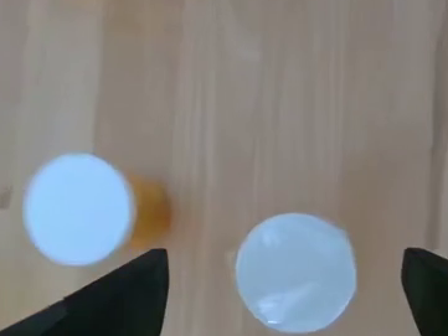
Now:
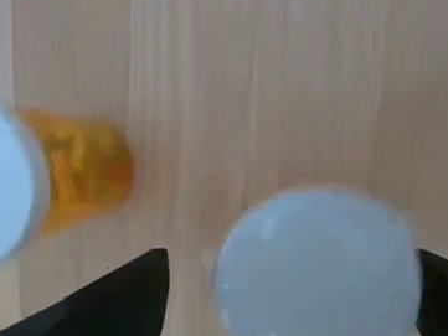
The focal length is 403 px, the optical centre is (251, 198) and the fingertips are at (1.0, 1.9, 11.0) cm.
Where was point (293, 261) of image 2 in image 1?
[283, 257]
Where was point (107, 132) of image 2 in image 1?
[155, 186]
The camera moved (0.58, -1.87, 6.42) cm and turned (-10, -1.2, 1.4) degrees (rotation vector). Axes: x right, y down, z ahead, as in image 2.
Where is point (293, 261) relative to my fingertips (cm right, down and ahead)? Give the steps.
Same point in image 1: (283, 257)
Lens distortion: small
With the camera's turn undone = (283, 257) rotated by (10, 1.2, -1.4) degrees = (292, 185)
Disparity in y = 185 - 261 = -76 px
Pixels from centre = 185 - 198 = -13 px
Depth = (focal length * move down - pixels from centre * move ahead) / disparity = (403 * (-1.87) - (-13) * 6.42) / (-76) = (-753.61 - (-83.46)) / (-76) = -670.15 / (-76) = 8.8 cm
Right of the camera = (x - centre x) * depth / focal length = (293 - 251) * 8.8 / 403 = 0.9 cm
Down from the camera = (y - centre y) * depth / focal length = (261 - 198) * 8.8 / 403 = 1.4 cm
From the fingertips = (right, down, depth) - fingertips = (0.9, 1.4, 8.8) - (1.0, 1.9, 11.0) = (-0.1, -0.5, -2.2) cm
Between the fingers? maybe
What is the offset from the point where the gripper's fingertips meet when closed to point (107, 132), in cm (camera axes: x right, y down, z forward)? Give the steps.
Same point in image 1: (155, 186)
Lens distortion: small
With the camera's turn undone = (155, 186) rotated by (10, 1.2, -1.4) degrees = (161, 117)
Disparity in x = 161 - 107 = 54 px
Pixels from centre = 161 - 251 = -90 px
Depth = (focal length * move right - pixels from centre * move ahead) / disparity = (403 * 0.58 - (-90) * 6.42) / 54 = (233.74 - (-577.8)) / 54 = 811.54 / 54 = 15.0 cm
Right of the camera = (x - centre x) * depth / focal length = (107 - 251) * 15.0 / 403 = -5.4 cm
Down from the camera = (y - centre y) * depth / focal length = (132 - 198) * 15.0 / 403 = -2.5 cm
From the fingertips = (right, down, depth) - fingertips = (-5.4, -2.5, 15.0) - (1.0, 1.9, 11.0) = (-6.4, -4.4, 4.0) cm
Between the fingers? no
